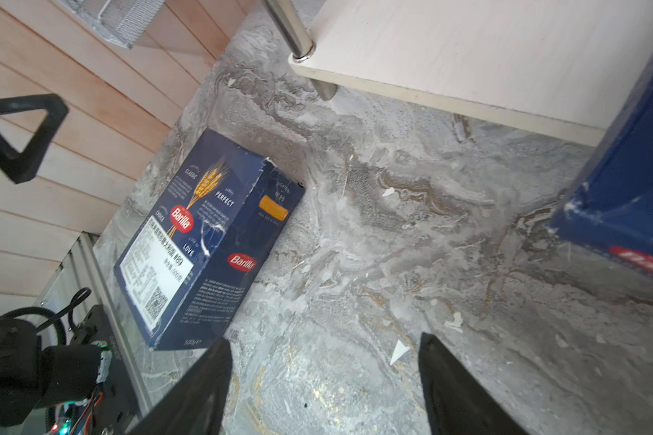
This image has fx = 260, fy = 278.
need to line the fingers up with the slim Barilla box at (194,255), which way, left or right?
Should be left.

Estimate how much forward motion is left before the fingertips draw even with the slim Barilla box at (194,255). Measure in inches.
5.4in along the approach axis.

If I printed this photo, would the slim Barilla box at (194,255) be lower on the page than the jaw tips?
No.

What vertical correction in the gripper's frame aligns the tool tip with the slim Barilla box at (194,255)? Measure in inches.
Move 2.5in down.

